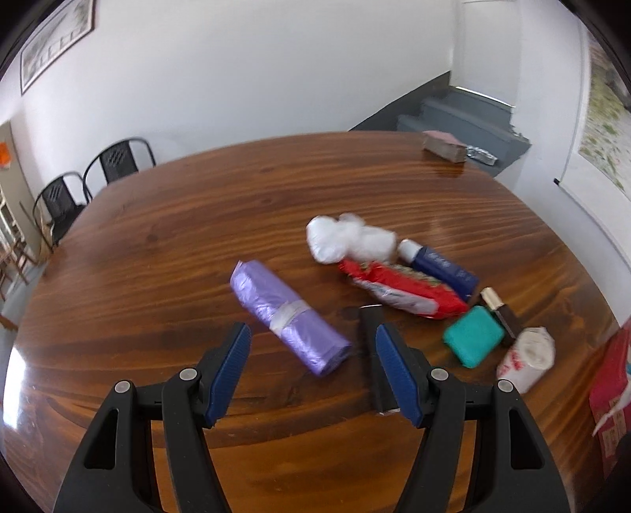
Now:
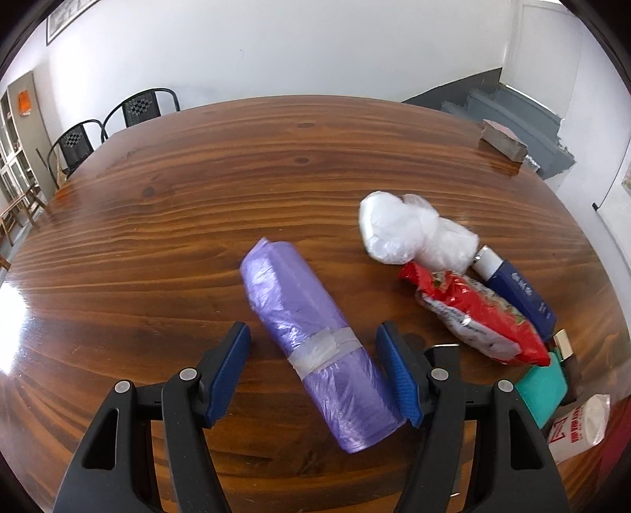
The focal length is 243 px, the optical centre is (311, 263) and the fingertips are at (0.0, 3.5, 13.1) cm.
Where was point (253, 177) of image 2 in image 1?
[232, 219]
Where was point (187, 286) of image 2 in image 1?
[197, 298]
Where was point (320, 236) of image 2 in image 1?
[285, 253]
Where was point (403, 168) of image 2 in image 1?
[349, 192]
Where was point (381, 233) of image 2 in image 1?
[320, 244]
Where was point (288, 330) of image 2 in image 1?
[265, 310]
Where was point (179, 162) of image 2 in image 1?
[169, 212]
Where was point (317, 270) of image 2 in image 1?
[283, 276]
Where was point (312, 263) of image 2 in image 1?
[279, 272]
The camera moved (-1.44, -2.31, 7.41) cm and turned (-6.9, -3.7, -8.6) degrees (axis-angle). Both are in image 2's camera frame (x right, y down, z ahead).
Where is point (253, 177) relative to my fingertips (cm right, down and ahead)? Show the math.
Match in image 1: (232, 219)
Lens distortion: small
Without the rotation = (232, 219) rotated by (6.9, 3.7, 8.6) degrees = (256, 179)
Shift in x = 256 - 253 = 3 px, too small to triangulate
Depth ≈ 22.0 cm
Right of the camera ≈ -5.6 cm
Down from the camera ≈ -8.3 cm
Offset = (right, down, depth) - fingertips = (-5.6, -8.3, 22.0) - (0.0, 3.5, 13.1) = (-5.6, -11.8, 8.9) cm
Between the fingers? no
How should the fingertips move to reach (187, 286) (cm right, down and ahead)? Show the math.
Match in image 1: (197, 298)
Lens distortion: large, but it has little effect on this depth
Without the rotation = (197, 298) rotated by (6.9, 3.7, 8.6) degrees = (215, 252)
Shift in y = 252 - 286 = -34 px
Pixels from centre = 252 - 263 = -11 px
Depth = (focal length * move down - pixels from centre * move ahead) / shift = (243 * (-2.31) - (-11) * 7.41) / (-34) = (-561.33 - (-81.51)) / (-34) = -479.82 / (-34) = 14.1 cm
Right of the camera ≈ -8.0 cm
Down from the camera ≈ 1.5 cm
Offset = (right, down, depth) - fingertips = (-8.0, 1.5, 14.1) - (0.0, 3.5, 13.1) = (-8.0, -2.0, 1.0) cm
Between the fingers? no
